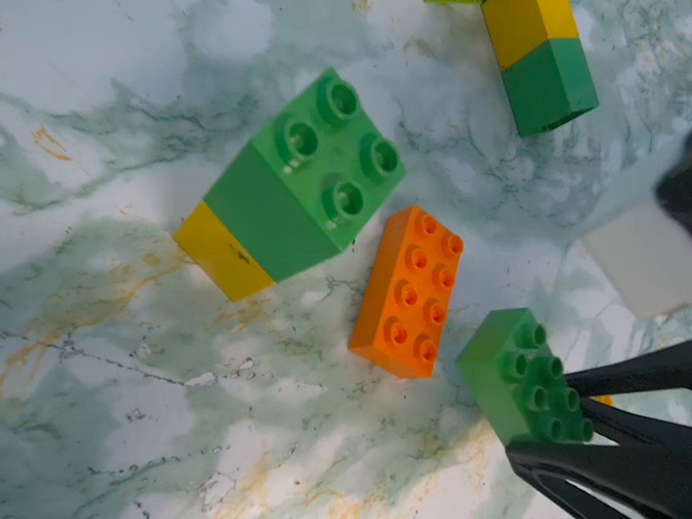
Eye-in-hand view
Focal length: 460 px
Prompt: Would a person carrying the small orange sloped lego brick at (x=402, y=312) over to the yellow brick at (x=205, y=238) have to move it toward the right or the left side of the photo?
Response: left

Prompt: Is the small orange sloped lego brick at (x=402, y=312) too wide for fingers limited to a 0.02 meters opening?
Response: yes

